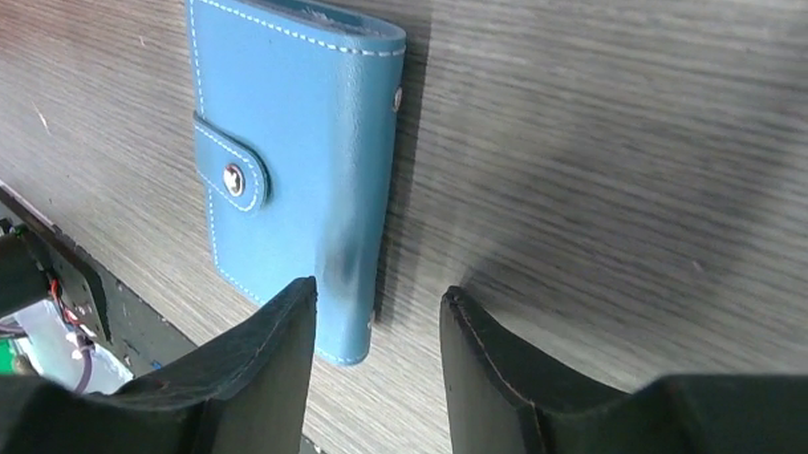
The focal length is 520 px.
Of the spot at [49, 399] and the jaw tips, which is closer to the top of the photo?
The jaw tips
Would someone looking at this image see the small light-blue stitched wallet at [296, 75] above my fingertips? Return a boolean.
True
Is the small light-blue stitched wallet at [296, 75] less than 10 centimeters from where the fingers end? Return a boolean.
True
